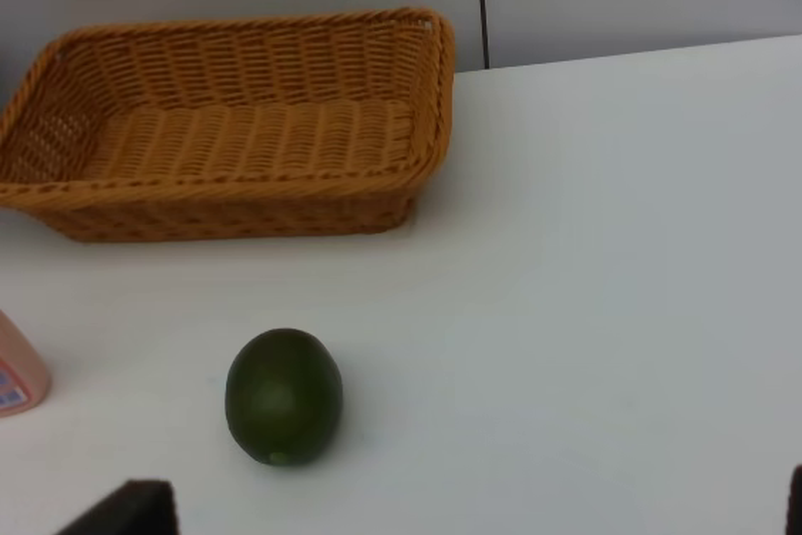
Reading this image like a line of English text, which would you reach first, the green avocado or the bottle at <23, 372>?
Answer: the bottle
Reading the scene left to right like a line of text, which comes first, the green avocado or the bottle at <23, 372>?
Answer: the bottle
